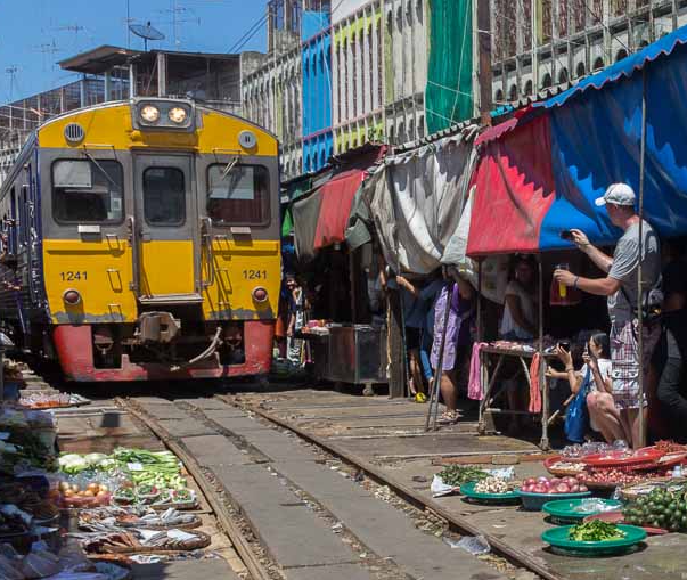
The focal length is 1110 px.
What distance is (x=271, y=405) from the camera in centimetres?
1428

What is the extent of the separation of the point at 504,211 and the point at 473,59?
12432 millimetres

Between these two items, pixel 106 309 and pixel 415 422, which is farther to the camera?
pixel 106 309

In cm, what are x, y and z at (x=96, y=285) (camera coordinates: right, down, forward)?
(-322, -6, 1456)

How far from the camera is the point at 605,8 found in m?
18.7

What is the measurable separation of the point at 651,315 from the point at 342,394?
26.2 feet

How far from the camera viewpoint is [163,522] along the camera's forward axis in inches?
281

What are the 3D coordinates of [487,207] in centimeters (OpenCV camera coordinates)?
(138, -79, 1064)

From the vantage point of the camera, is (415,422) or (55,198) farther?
(55,198)

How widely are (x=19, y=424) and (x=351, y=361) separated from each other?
5.97m

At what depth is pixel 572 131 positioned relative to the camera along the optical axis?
8.98 meters

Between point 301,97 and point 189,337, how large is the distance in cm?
1926

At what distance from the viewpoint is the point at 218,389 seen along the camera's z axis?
55.7 feet

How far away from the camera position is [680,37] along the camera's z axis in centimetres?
705

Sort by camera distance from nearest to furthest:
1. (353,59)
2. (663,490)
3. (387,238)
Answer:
1. (663,490)
2. (387,238)
3. (353,59)

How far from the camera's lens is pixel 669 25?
56.2 ft

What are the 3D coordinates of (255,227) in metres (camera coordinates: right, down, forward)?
(-1.22, -0.87, 15.54)

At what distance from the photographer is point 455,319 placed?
1168 centimetres

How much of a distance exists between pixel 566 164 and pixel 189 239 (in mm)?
7116

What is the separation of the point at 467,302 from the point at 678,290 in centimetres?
365

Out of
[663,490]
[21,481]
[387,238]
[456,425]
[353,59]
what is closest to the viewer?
[663,490]

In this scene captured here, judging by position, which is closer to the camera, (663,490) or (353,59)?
(663,490)

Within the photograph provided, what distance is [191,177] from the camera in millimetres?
15149
